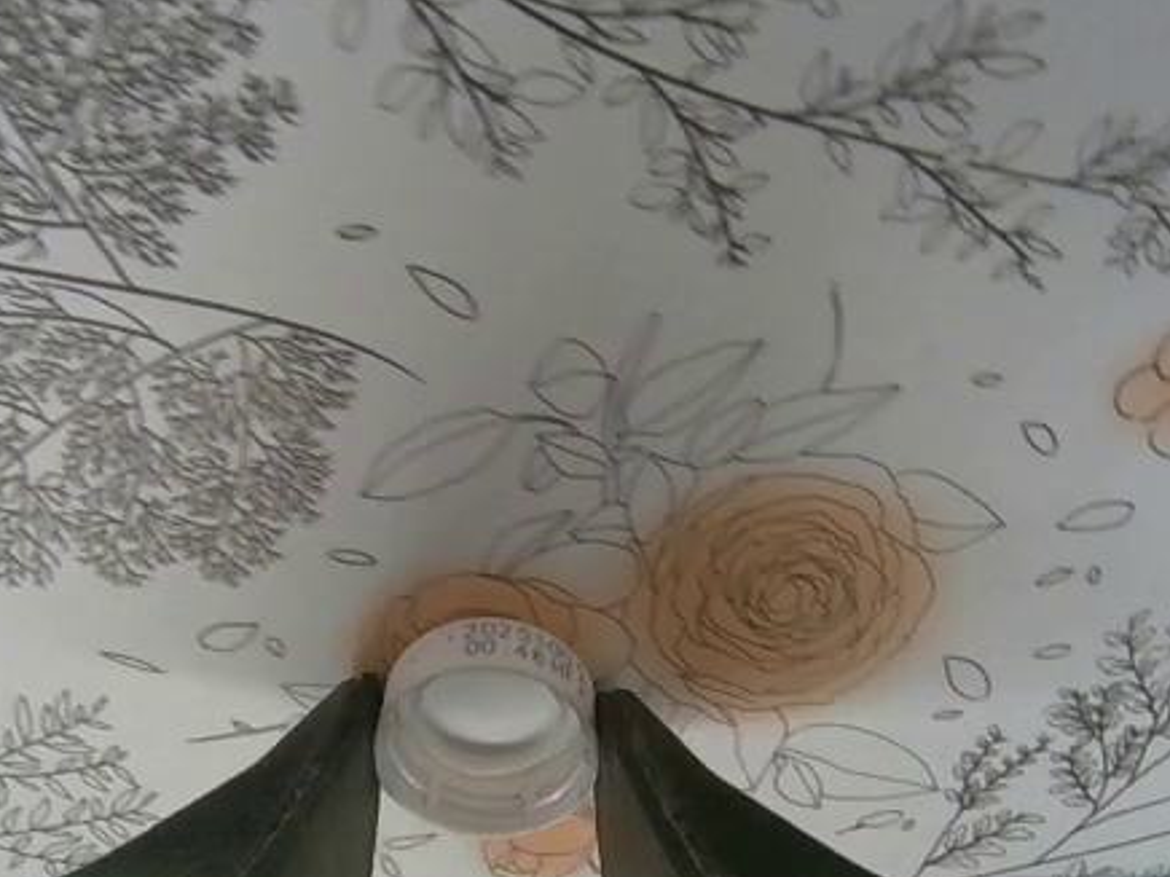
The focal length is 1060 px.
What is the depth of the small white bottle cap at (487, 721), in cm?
14.7
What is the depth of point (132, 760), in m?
0.158
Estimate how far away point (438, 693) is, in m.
0.137
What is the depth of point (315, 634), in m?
0.144
